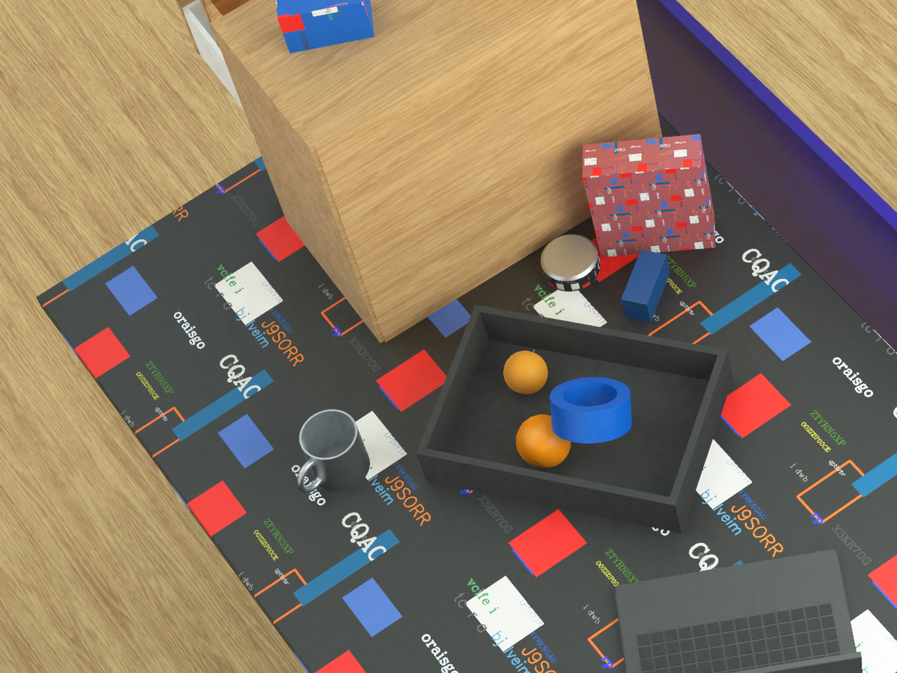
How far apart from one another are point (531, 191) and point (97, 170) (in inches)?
55.38

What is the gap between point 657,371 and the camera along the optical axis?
12.931 ft

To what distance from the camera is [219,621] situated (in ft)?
14.959

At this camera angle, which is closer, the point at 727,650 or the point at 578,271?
the point at 727,650

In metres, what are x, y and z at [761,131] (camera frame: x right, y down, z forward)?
(0.464, -0.305, 4.078)

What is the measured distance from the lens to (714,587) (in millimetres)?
3715

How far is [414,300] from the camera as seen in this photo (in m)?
4.032

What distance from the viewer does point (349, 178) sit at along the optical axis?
376.7 centimetres

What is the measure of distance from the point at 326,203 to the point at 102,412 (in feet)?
3.845

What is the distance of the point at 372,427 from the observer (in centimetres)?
398.1

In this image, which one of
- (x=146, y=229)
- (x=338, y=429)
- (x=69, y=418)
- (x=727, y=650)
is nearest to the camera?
(x=727, y=650)

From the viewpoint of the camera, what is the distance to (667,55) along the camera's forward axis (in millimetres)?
4255

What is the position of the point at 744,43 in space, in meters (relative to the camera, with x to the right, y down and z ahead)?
(0.544, -0.539, 5.055)

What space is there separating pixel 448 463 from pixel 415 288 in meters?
0.305

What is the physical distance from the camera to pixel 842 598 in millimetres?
3670

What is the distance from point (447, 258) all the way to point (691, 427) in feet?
1.446

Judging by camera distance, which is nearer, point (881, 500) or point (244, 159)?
point (881, 500)

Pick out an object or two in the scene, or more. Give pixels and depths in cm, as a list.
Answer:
- mug [333,452]: 396.4 cm
